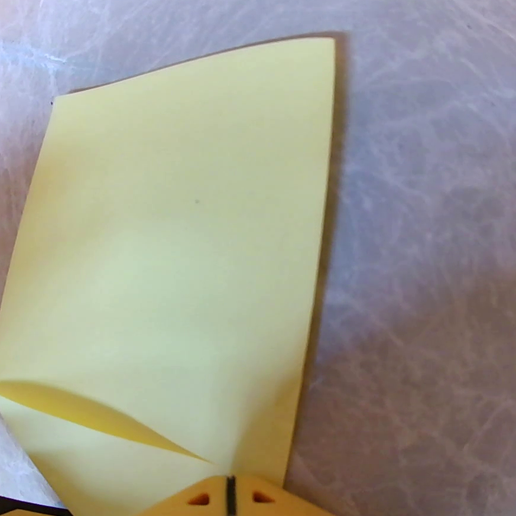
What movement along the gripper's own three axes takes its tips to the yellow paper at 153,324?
Head 2 cm left, 3 cm up and 2 cm forward.
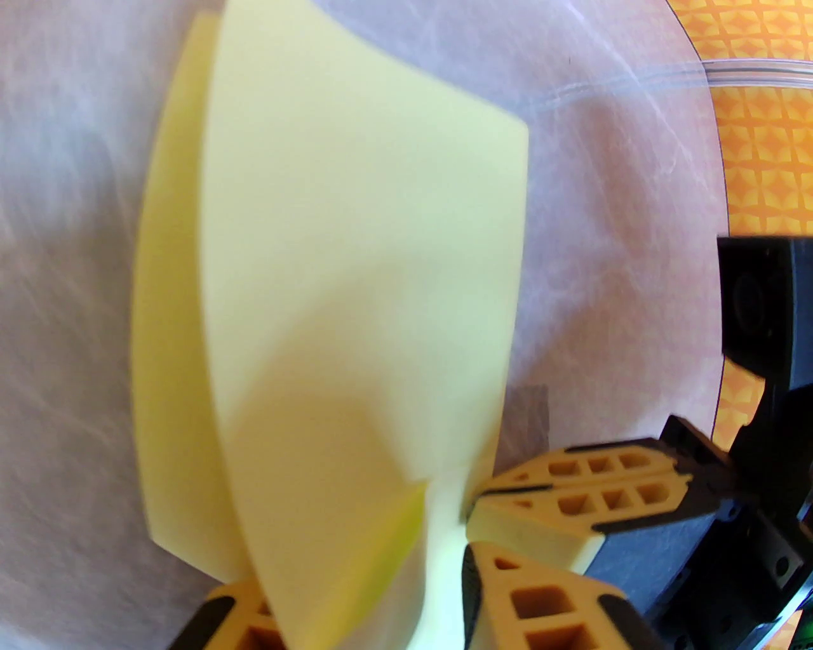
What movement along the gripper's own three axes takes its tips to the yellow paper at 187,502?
Head 4 cm left, 2 cm up and 1 cm back.
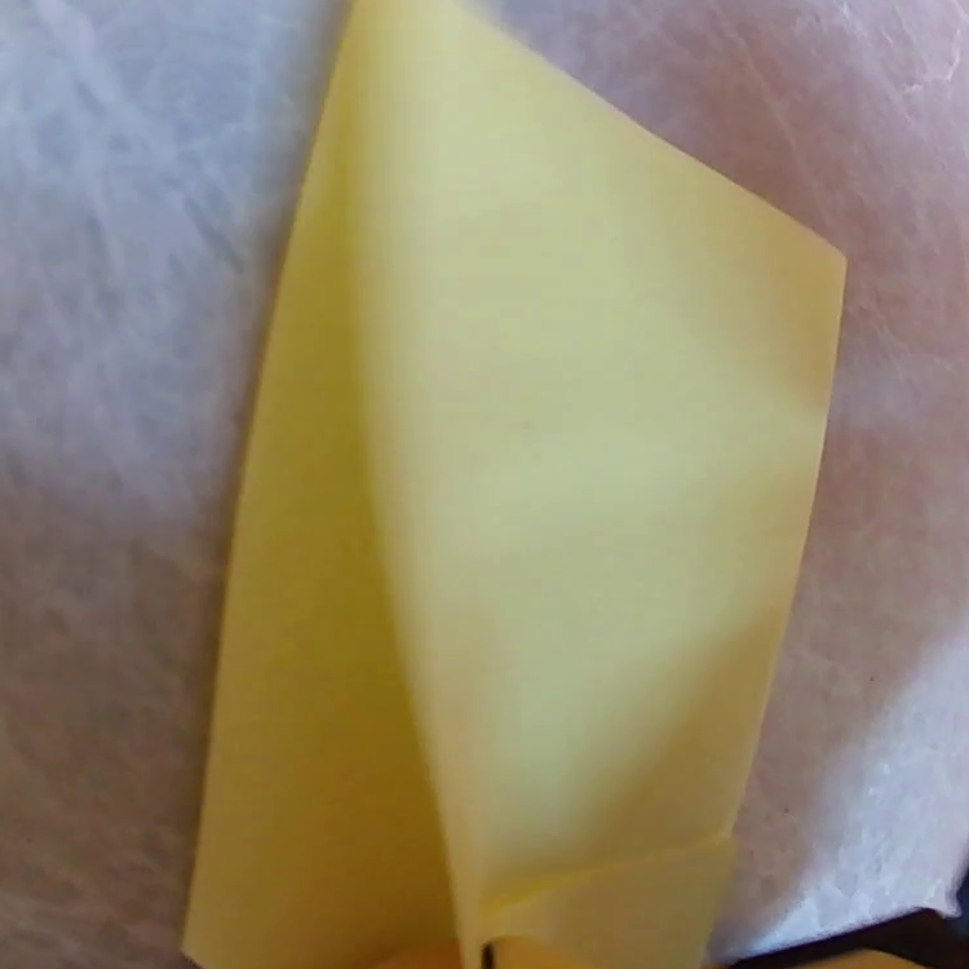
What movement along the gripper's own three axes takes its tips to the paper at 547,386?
Head 2 cm right, 5 cm up and 3 cm forward.
